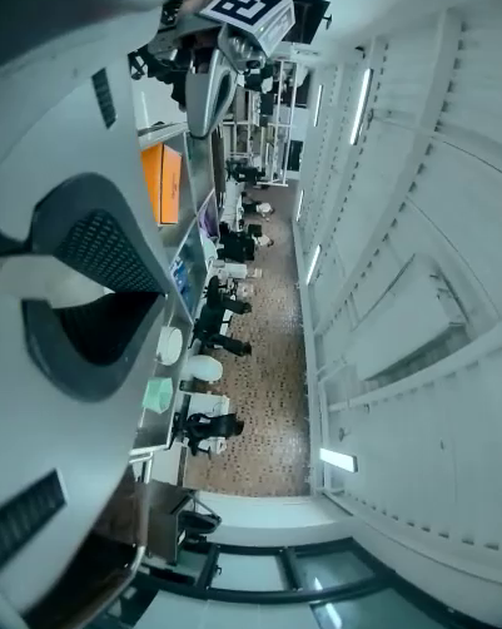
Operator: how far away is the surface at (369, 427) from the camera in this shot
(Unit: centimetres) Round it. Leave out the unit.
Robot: 221
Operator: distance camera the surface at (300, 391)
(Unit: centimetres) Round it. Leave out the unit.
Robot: 386
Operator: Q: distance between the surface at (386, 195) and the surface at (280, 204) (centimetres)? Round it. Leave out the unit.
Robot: 397
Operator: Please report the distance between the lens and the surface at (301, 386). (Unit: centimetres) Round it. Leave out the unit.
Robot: 391
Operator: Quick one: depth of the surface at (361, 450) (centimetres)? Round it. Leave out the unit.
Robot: 228
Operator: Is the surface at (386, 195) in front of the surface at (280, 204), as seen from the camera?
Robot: Yes
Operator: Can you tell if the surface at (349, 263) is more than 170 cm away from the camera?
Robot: Yes
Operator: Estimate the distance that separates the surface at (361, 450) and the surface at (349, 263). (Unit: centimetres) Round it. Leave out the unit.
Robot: 316
